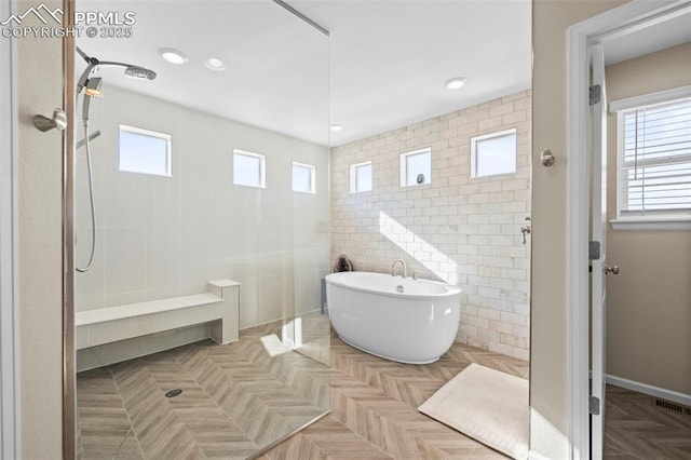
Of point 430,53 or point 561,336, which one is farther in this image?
point 430,53

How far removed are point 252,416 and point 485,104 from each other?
3.42m

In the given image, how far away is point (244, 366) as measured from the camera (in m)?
1.76

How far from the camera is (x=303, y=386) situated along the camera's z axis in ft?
6.59

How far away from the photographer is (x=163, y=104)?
4.92 ft

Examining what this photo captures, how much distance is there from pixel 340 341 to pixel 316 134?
225 centimetres

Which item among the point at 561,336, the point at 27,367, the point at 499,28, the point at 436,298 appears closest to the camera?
the point at 27,367

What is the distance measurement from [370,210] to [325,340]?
2290 millimetres

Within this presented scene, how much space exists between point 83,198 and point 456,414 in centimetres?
242

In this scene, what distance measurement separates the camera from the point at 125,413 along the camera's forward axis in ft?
4.56

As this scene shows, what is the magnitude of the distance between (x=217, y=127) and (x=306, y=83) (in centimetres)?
74

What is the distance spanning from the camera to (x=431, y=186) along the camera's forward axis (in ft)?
11.5

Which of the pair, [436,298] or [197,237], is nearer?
[197,237]

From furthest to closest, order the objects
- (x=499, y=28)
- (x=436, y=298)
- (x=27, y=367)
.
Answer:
(x=436, y=298)
(x=499, y=28)
(x=27, y=367)

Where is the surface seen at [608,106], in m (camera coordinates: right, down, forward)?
(2.13, -1.00, 2.38)

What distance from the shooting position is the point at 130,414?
4.61 feet

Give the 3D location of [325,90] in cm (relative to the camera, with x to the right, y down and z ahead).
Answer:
(-14, -101, 213)

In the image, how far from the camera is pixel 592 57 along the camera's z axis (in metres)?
1.45

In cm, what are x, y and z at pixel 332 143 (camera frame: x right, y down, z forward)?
(-20, -127, 430)

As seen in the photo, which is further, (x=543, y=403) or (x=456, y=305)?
(x=456, y=305)

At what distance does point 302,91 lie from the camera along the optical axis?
2.05 meters

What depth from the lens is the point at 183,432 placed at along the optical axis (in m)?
1.57

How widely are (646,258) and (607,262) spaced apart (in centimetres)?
23
